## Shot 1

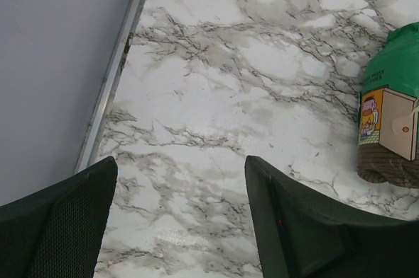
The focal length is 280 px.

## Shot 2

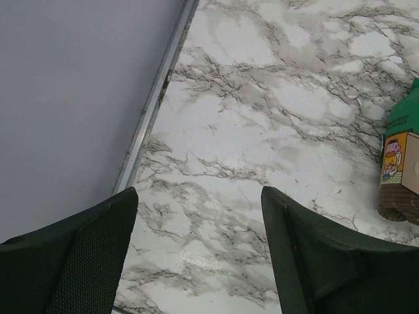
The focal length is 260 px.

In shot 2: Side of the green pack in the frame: right.
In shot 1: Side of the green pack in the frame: right.
